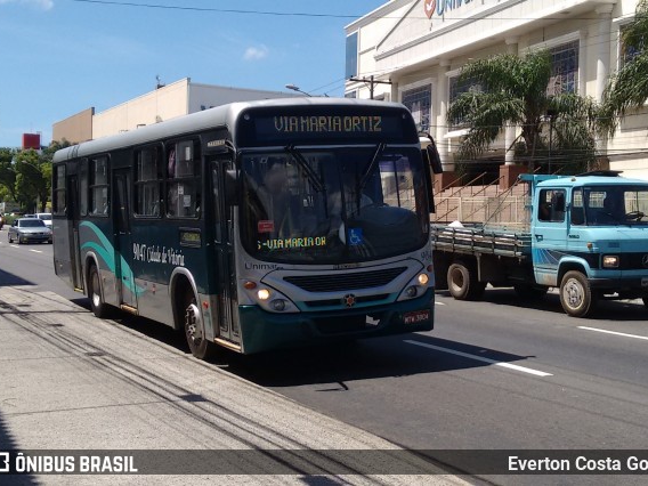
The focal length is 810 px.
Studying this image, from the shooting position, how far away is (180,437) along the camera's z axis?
7044 millimetres

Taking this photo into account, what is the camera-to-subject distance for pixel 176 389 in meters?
9.00

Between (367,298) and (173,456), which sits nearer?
(173,456)

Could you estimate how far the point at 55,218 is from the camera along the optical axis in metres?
17.1

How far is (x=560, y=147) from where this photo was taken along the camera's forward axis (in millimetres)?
31858

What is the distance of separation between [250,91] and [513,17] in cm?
4375

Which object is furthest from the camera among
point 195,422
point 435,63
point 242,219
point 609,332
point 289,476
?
point 435,63

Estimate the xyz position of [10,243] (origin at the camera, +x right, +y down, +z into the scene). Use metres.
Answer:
(-17.94, 0.03, 46.75)

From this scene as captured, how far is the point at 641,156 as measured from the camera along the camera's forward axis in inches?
1204

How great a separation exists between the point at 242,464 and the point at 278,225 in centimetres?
326

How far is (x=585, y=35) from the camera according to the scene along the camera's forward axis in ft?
110

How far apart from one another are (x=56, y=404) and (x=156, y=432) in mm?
1685

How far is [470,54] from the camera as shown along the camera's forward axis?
41729 mm

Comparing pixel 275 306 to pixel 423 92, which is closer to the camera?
pixel 275 306

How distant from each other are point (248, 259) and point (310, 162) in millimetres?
1289

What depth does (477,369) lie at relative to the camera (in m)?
9.82

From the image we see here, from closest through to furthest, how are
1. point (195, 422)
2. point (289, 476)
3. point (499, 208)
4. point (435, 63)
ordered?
point (289, 476) < point (195, 422) < point (499, 208) < point (435, 63)

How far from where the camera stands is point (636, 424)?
23.7 feet

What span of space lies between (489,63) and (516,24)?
514 cm

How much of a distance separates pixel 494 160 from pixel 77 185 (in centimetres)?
2735

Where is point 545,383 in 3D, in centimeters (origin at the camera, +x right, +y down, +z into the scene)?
(244, 155, 894)

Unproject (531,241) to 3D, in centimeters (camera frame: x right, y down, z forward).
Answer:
(392, -3, 1538)
